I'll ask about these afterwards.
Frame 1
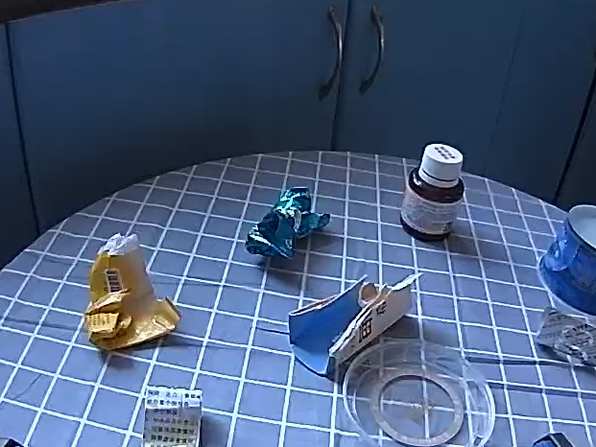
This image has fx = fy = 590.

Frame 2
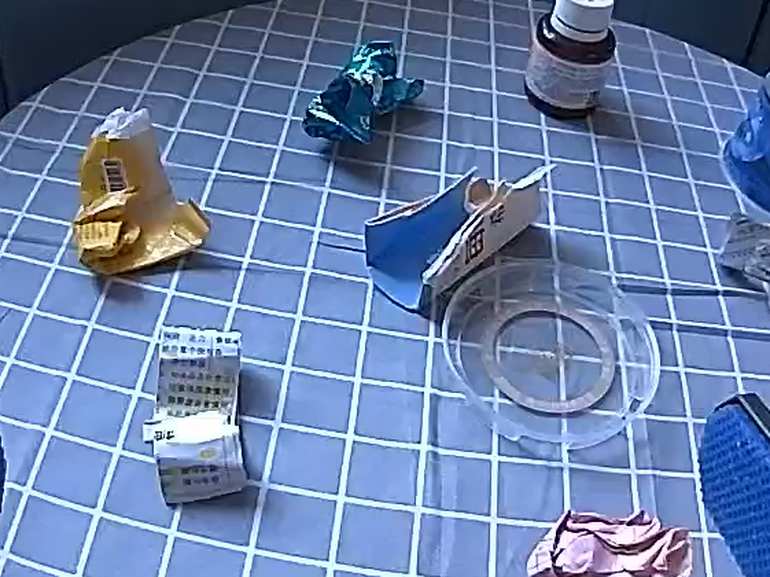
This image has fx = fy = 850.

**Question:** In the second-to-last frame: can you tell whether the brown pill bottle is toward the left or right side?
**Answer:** right

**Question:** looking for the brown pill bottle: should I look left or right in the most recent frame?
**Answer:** right

